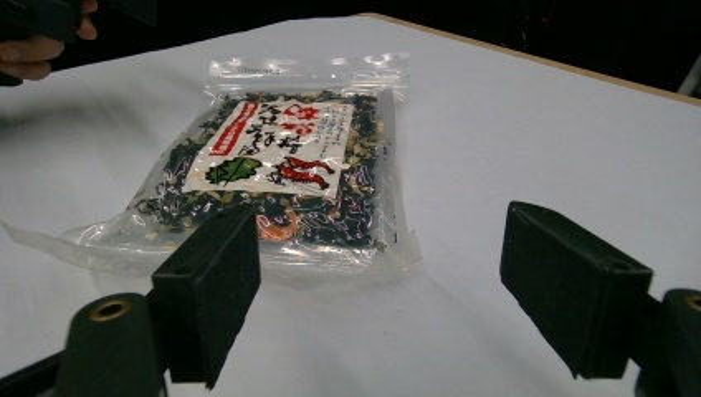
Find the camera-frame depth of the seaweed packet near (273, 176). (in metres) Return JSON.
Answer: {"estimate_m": 0.226}
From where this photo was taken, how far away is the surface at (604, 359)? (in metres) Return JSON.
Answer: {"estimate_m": 0.070}
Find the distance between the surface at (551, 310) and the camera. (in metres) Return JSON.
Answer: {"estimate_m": 0.080}
